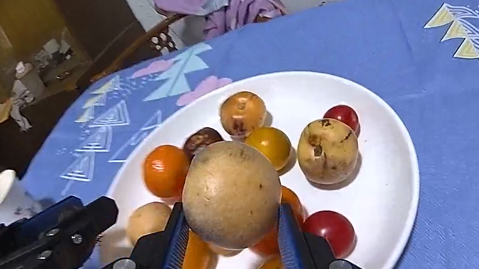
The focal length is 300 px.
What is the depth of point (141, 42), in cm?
104.9
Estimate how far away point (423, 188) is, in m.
0.18
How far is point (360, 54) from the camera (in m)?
0.32
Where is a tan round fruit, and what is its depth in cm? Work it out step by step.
Position in the image: (233, 184)
Endpoints: (217, 245), (247, 145)
Size in pixels = sqrt((247 - 217)^2 + (245 - 145)^2) = 104 px
Actual size ≈ 4.3 cm
Depth = focal length * actual size / size in pixels = 300 * 4.3 / 104 = 12.4 cm
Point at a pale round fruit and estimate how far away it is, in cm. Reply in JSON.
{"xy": [152, 217], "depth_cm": 21.6}
